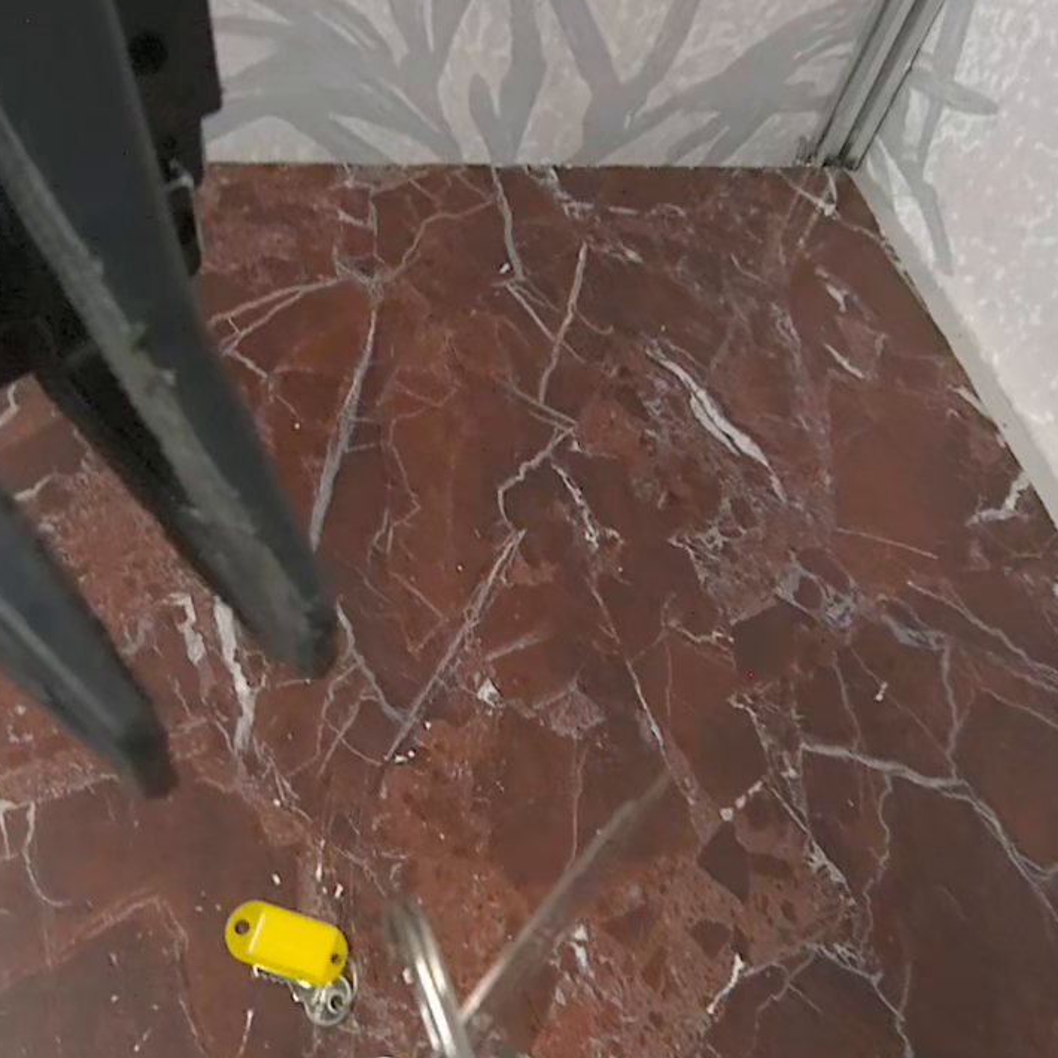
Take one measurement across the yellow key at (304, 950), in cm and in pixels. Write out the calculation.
True size ≈ 5.0 cm
Endpoints: (229, 924), (347, 966)
Size in pixels = √((347 - 229)² + (966 - 924)²) = 125 px
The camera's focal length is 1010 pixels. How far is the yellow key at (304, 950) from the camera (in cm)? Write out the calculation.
Distance from the camera = focal length × true size / size in pixels = 1010 × 5.0 / 125 = 40.4 cm
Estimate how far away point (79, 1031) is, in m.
0.374
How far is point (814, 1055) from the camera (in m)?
0.410
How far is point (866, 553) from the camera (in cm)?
55.9
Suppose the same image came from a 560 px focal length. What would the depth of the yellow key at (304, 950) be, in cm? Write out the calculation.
Distance from the camera = focal length × true size / size in pixels = 560 × 5.0 / 125 = 22.4 cm
